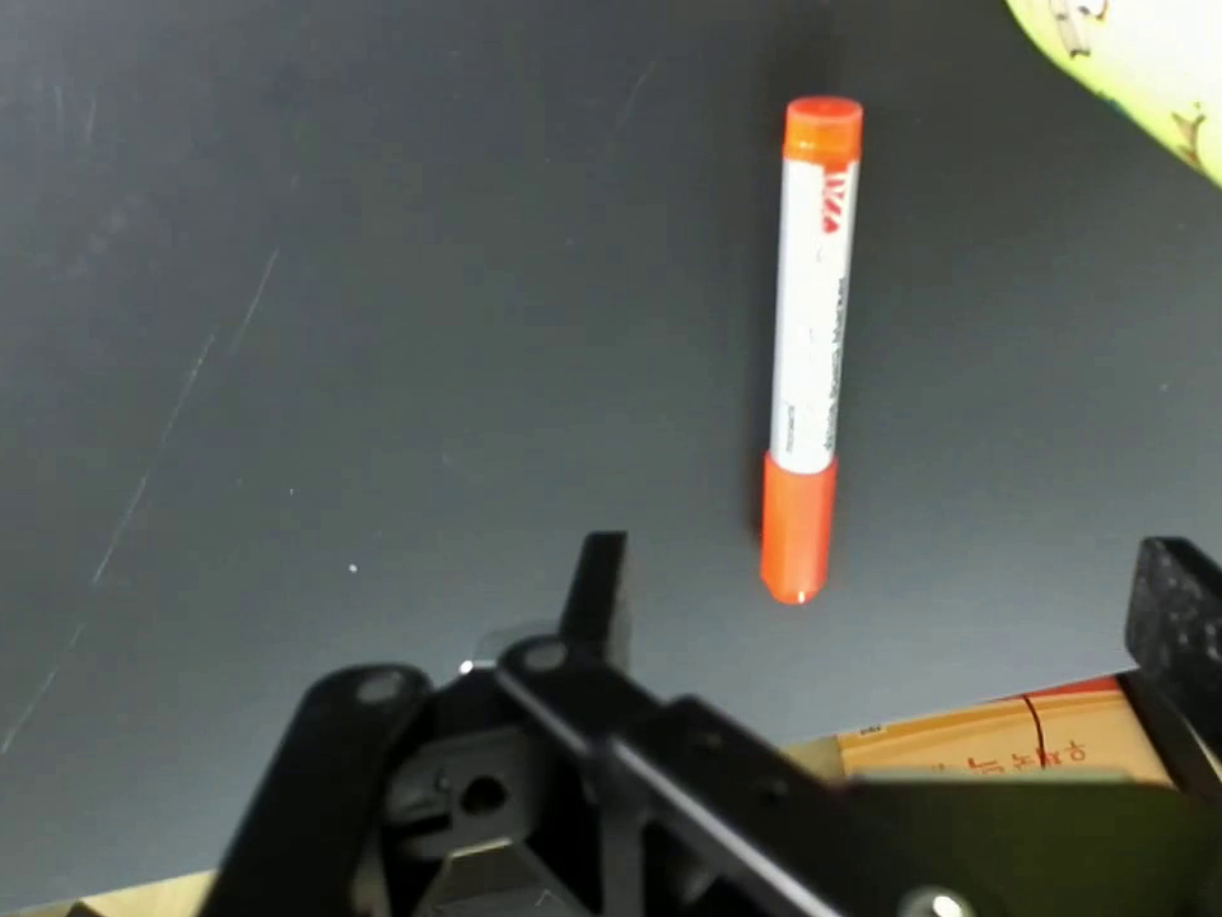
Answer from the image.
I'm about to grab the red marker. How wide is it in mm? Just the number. 17
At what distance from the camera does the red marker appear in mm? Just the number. 224
